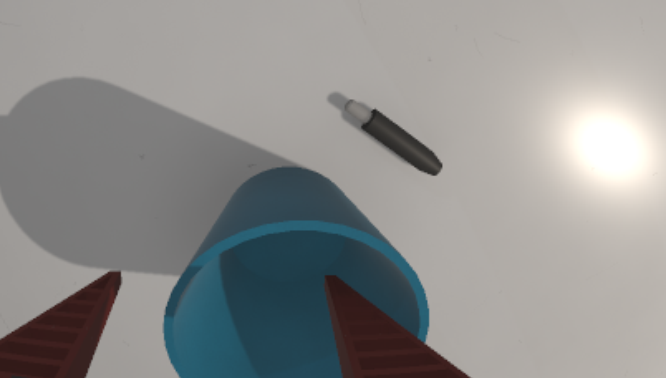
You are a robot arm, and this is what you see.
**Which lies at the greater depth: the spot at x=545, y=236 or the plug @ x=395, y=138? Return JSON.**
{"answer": "spot at x=545, y=236"}

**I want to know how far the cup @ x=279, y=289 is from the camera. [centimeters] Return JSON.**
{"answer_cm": 22.3}

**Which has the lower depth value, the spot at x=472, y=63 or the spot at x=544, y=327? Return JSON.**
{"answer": "spot at x=472, y=63"}

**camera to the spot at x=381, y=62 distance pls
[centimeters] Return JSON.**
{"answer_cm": 20.0}

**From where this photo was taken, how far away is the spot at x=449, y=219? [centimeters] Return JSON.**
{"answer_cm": 23.1}

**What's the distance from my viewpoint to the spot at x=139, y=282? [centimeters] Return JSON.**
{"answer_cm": 22.4}

